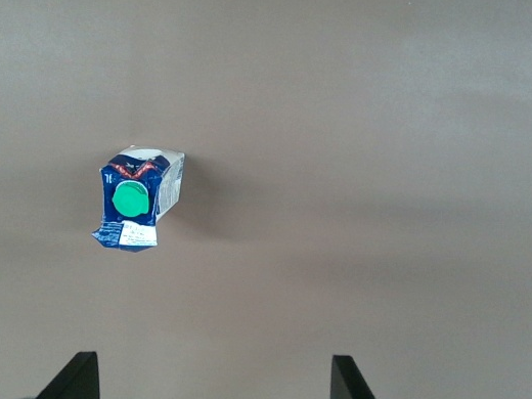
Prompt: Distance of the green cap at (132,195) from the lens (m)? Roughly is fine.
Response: 0.37 m.

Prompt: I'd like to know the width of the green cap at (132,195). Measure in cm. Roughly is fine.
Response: 3 cm.

